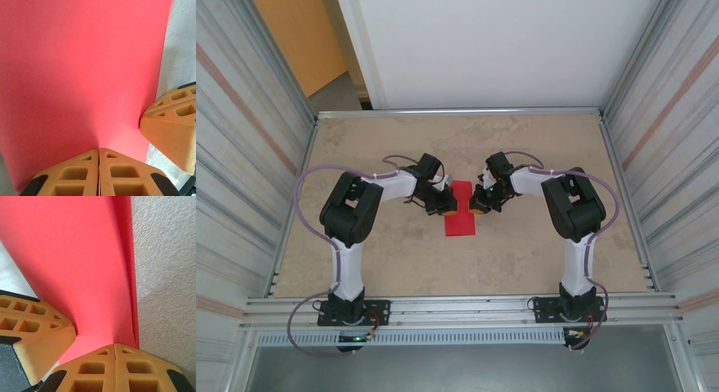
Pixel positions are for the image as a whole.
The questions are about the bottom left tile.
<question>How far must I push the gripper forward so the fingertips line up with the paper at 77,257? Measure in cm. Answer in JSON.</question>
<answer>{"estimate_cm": 0.9}</answer>
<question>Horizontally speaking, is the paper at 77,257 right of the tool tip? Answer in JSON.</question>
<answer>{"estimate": false}</answer>
